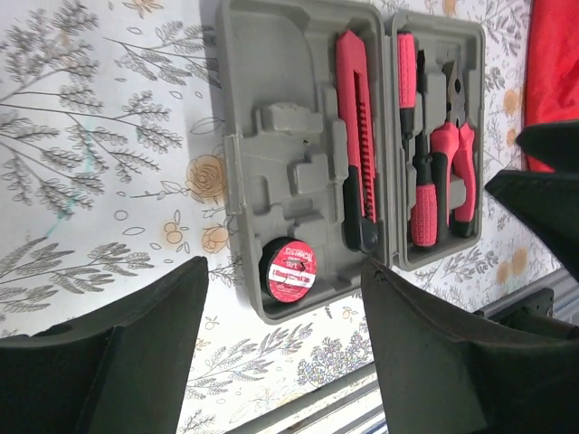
For the fingers to line up with the pliers near (453, 139), the hand should shift 14 cm right.
Looking down the gripper's axis, the fingertips are behind the case near (286, 154) by 10 cm.
Ignoring sideways offset, the floral cloth near (113, 181) is ahead of the fingertips along the tool axis by 6 cm.
To be in line with the floral cloth near (113, 181), the fingertips should slide 9 cm left.
The estimated depth of the pliers near (453, 139) from the camera is 30 cm.
